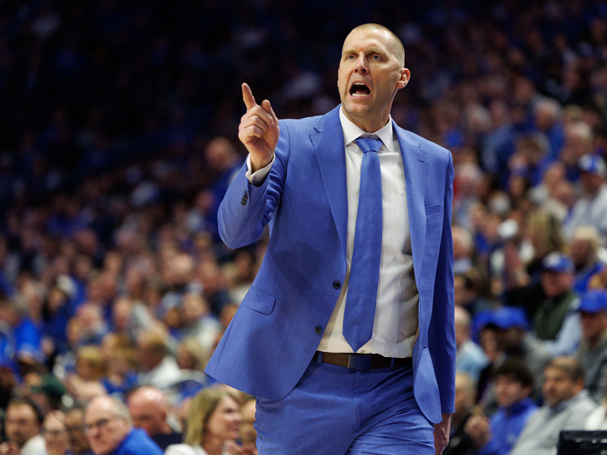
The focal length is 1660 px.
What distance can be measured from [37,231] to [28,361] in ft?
29.0

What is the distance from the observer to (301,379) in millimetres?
4457

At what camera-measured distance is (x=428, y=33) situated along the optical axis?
2441 cm

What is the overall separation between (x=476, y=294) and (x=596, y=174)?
5.33ft

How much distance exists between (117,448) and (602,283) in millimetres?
3904

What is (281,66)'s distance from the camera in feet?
86.3

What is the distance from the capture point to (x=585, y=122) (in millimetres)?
16207

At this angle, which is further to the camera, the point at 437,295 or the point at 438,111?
the point at 438,111

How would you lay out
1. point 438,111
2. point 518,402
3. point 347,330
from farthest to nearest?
point 438,111 > point 518,402 > point 347,330

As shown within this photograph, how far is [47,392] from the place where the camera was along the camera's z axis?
451 inches

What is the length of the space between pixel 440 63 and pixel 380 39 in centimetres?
1843

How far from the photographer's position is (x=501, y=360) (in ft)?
34.5

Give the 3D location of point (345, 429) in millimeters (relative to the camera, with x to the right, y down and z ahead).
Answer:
(111, 529, 4340)

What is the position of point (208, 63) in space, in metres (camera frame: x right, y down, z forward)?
(-1.57, -2.71, 27.34)

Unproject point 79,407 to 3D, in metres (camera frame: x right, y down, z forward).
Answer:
(-1.40, 1.13, 10.37)

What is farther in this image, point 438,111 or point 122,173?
point 122,173

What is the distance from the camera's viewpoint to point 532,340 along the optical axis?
10744mm

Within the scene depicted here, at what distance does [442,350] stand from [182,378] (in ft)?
22.7

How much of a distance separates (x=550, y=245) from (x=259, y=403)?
8185 millimetres

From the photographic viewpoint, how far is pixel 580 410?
8580 millimetres

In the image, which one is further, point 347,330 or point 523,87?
point 523,87

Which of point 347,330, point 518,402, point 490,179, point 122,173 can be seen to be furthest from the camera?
point 122,173

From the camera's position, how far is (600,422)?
8.17 m
